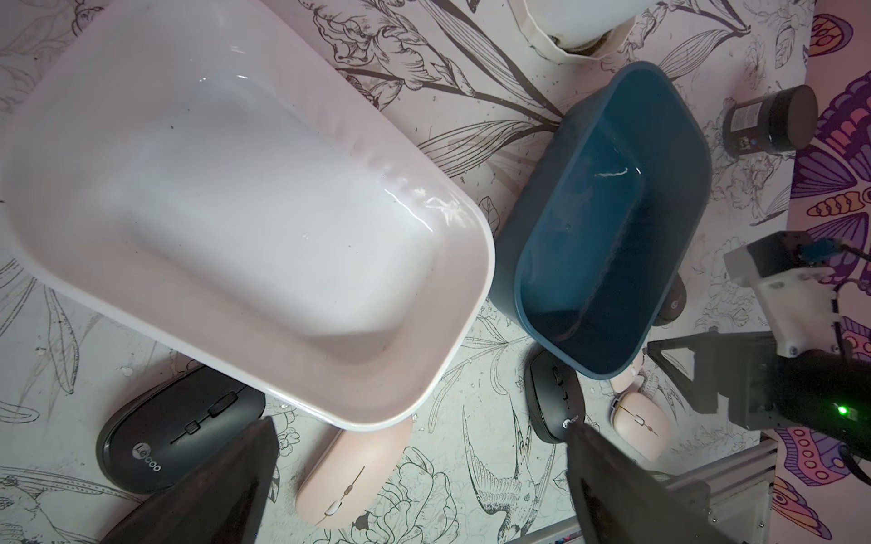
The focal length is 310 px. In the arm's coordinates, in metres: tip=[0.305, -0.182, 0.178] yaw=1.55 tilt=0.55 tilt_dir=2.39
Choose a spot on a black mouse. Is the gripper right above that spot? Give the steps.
Black mouse: at (555, 395)
Spot straight below the gripper: (345, 320)
Error right in the image: about 0.208 m
Error up in the image: about -0.091 m
Image right, in the arm's axes = (cos(yaw), sin(yaw)) = (cos(1.55), sin(1.55)) = (0.021, 1.000)
Image up, in the arm's axes = (-sin(yaw), cos(yaw)) = (-1.000, 0.021)
Move = error right * image right + error up * image up = 0.208 * (0.021, 1.000) + (-0.091) * (-1.000, 0.021) = (0.095, 0.206) m
New position = tip + move = (0.305, -0.182) + (0.095, 0.206) = (0.400, 0.024) m
Length of the move = sqrt(0.095^2 + 0.206^2) = 0.227 m
Lined up (within 0.02 m)? 0.227 >= 0.02, so no
